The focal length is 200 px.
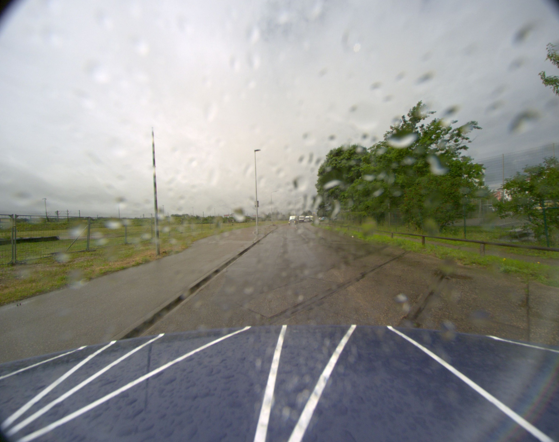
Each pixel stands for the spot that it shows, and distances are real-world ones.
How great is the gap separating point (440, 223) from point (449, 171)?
17.6 ft

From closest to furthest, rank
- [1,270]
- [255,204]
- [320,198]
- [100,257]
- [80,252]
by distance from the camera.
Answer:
[1,270], [100,257], [80,252], [255,204], [320,198]

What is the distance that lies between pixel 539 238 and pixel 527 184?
83.6 inches

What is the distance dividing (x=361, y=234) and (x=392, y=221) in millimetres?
13545

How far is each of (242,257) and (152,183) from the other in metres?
4.82

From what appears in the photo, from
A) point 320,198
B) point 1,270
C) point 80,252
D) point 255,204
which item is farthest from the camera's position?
point 320,198

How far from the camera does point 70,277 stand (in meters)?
6.34

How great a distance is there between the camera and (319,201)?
41717 millimetres

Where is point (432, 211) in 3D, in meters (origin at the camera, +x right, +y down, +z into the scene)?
(10.27, -0.66, 13.40)

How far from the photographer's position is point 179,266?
7536mm

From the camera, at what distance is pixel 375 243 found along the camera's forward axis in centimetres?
1131

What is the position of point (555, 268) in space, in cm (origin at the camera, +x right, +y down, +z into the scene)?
(799, 135, 567)

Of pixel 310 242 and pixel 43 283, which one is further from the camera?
pixel 310 242

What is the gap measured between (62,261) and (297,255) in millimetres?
10490

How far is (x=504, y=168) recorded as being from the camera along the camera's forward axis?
16.5m

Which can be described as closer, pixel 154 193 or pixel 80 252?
pixel 154 193

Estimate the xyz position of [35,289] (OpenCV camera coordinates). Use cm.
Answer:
(-597, 168, 519)

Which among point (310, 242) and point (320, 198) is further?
point (320, 198)

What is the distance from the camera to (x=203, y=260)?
8.54m

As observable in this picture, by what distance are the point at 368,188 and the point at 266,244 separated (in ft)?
40.1

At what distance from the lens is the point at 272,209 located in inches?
1998

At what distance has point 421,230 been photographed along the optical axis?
14090mm

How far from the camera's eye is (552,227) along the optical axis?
7.38 m
